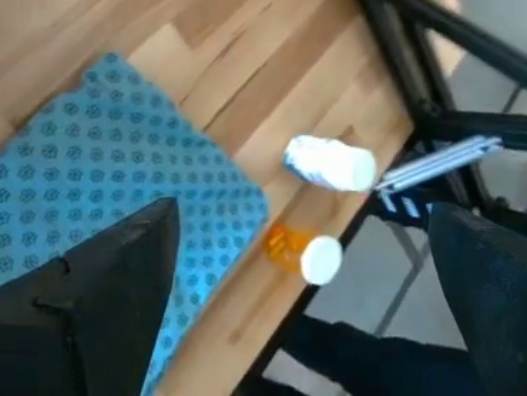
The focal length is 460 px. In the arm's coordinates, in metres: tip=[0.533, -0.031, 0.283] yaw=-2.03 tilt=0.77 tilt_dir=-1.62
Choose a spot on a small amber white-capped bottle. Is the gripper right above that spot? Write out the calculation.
Small amber white-capped bottle: pixel (301, 251)
Where the gripper would land: (27, 156)
Error right in the picture ≈ 0.223 m
Error up in the picture ≈ -0.101 m
Picture right, in the arm's axes = (cos(yaw), sin(yaw)) = (cos(-2.03), sin(-2.03)) = (-0.443, -0.896)
Picture up, in the arm's axes = (-sin(yaw), cos(yaw)) = (0.896, -0.443)
Move = error right × picture right + error up × picture up = 0.223 × (-0.443, -0.896) + (-0.101) × (0.896, -0.443) = (-0.189, -0.155) m
Target = tip + move = (0.533, -0.031) + (-0.189, -0.155) = (0.344, -0.186) m
Distance to move = √((-0.189)² + (-0.155)²) = 0.244 m
Lined up (within 0.02 m)? 0.244 ≥ 0.02, so no
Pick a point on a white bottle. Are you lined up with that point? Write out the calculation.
White bottle: pixel (331, 163)
Where the gripper would land: (27, 156)
Error right in the picture ≈ 0.245 m
Error up in the picture ≈ -0.019 m
Picture right, in the arm's axes = (cos(yaw), sin(yaw)) = (cos(-2.03), sin(-2.03)) = (-0.443, -0.896)
Picture up, in the arm's axes = (-sin(yaw), cos(yaw)) = (0.896, -0.443)
Move = error right × picture right + error up × picture up = 0.245 × (-0.443, -0.896) + (-0.019) × (0.896, -0.443) = (-0.126, -0.211) m
Target = tip + move = (0.533, -0.031) + (-0.126, -0.211) = (0.407, -0.242) m
Distance to move = √((-0.126)² + (-0.211)²) = 0.246 m
Lined up (within 0.02 m)? 0.246 ≥ 0.02, so no
